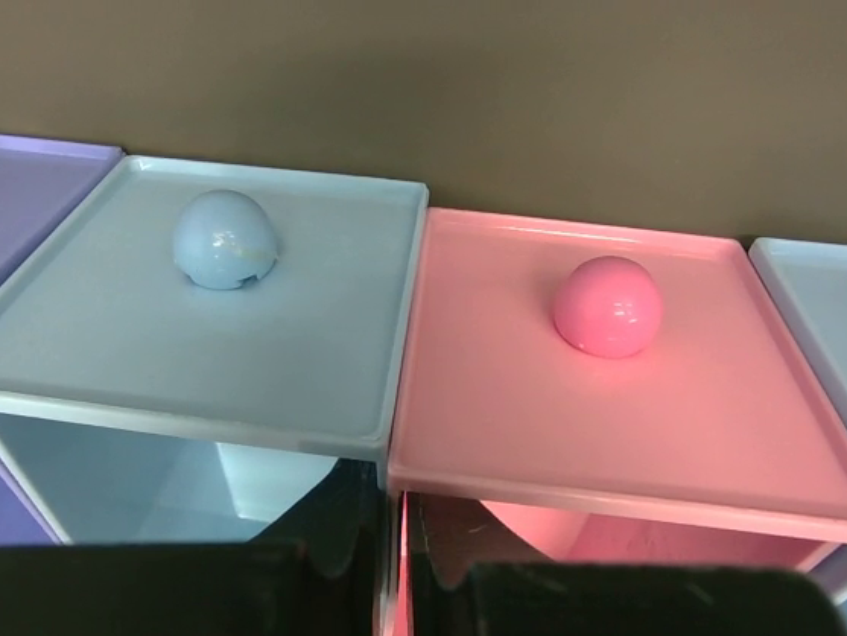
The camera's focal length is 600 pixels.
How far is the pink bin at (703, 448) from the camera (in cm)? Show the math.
True size ≈ 8.2 cm
Edges: (402, 374), (838, 419)
Apparent size = √((838 - 402)² + (419 - 374)²) = 438 px
Depth = focal length × true size / apparent size = 600 × 8.2 / 438 = 11.2 cm
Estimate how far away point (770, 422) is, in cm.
11.0
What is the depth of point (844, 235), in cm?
13.9
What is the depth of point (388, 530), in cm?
10.0
